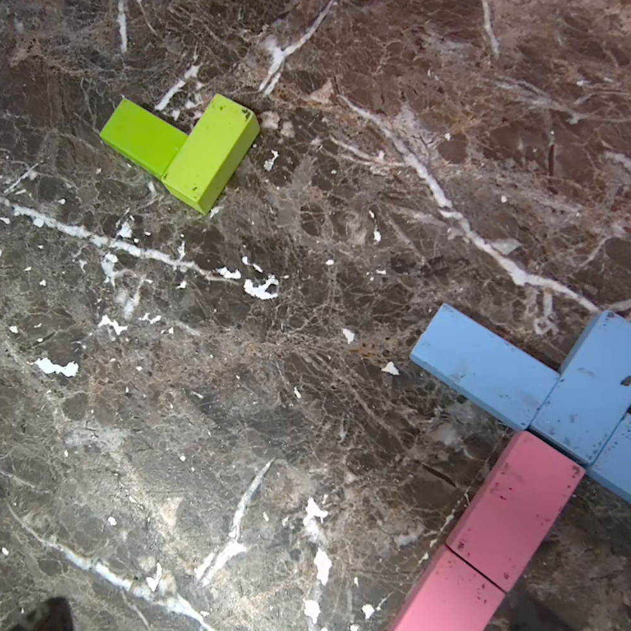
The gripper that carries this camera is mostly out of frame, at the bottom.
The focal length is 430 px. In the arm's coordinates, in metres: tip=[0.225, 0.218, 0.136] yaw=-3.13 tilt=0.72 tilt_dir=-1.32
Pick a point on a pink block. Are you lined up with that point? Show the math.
Pink block: pixel (452, 603)
Spot straight below the gripper: (340, 541)
Offset right in the picture ≈ 0.050 m
Offset up in the picture ≈ -0.021 m
Picture right, in the arm's axes = (cos(yaw), sin(yaw)) = (cos(-3.13), sin(-3.13)) = (-1.000, -0.012)
Picture up, in the arm's axes = (-sin(yaw), cos(yaw)) = (0.012, -1.000)
Move = offset right · picture right + offset up · picture up = 0.050 · (-1.000, -0.012) + (-0.021) · (0.012, -1.000) = (-0.050, 0.020) m
Target = tip + move = (0.225, 0.218) + (-0.050, 0.020) = (0.175, 0.238) m
Distance to move = √((-0.050)² + 0.020²) = 0.054 m
Lined up (within 0.02 m)? 0.054 ≥ 0.02, so no
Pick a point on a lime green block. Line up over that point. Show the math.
Lime green block: pixel (205, 163)
Spot straight below the gripper: (340, 541)
Offset right in the picture ≈ -0.072 m
Offset up in the picture ≈ 0.195 m
Picture right, in the arm's axes = (cos(yaw), sin(yaw)) = (cos(-3.13), sin(-3.13)) = (-1.000, -0.012)
Picture up, in the arm's axes = (-sin(yaw), cos(yaw)) = (0.012, -1.000)
Move = offset right · picture right + offset up · picture up = -0.072 · (-1.000, -0.012) + 0.195 · (0.012, -1.000) = (0.074, -0.194) m
Target = tip + move = (0.225, 0.218) + (0.074, -0.194) = (0.299, 0.024) m
Distance to move = √(0.074² + (-0.194)²) = 0.208 m
Lined up before the move (within 0.02 m)? 0.208 ≥ 0.02, so no
